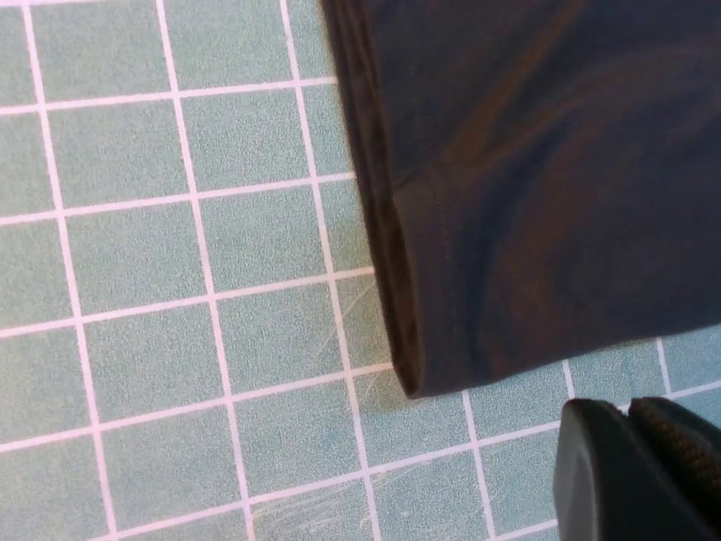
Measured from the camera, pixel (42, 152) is 25 cm away.
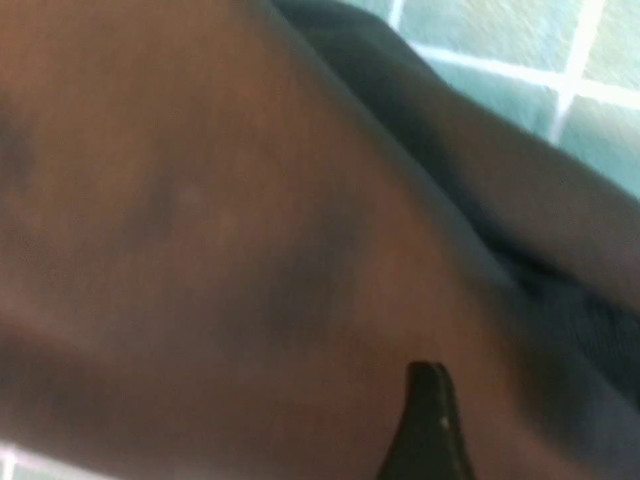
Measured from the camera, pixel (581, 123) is 16 cm away.
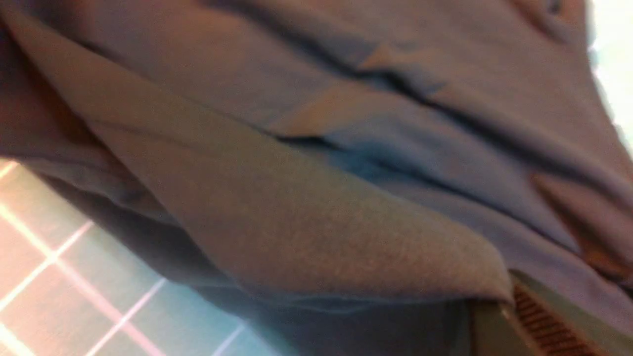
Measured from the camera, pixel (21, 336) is 22 cm away.
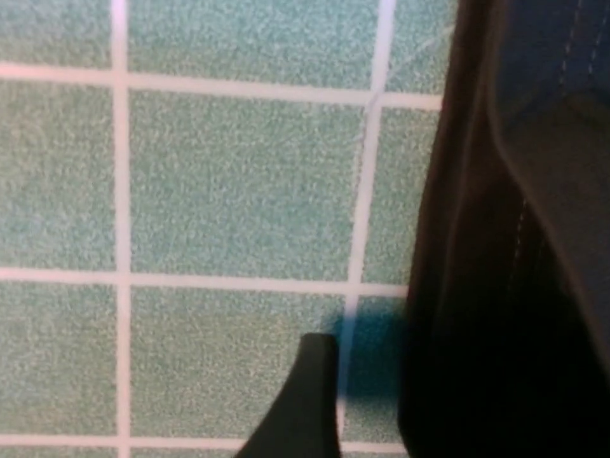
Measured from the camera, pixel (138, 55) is 10 cm away.
